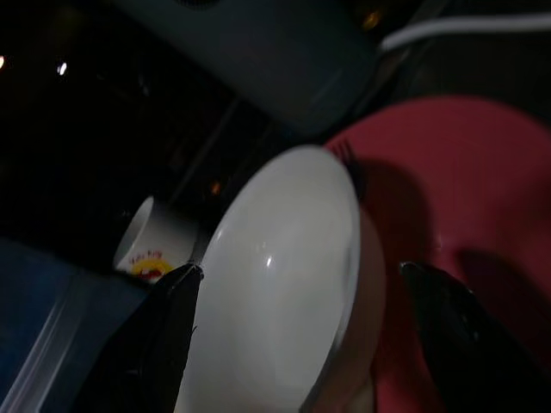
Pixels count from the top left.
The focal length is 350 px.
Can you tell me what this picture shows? It is a dim view of a robot's dark gripper around a tilted white bowl, with a red plate, a small white cup and a pale cable nearby.
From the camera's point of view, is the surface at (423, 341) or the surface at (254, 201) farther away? The surface at (254, 201), by depth.
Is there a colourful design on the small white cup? Yes, the cup has a red and yellow design on it.
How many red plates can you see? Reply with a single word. One
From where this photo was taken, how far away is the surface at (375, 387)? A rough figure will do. Looks like 142 mm.
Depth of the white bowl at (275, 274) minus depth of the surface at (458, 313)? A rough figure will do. Around 149 mm deeper.
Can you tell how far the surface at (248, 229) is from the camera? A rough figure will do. I'd estimate 229 mm.
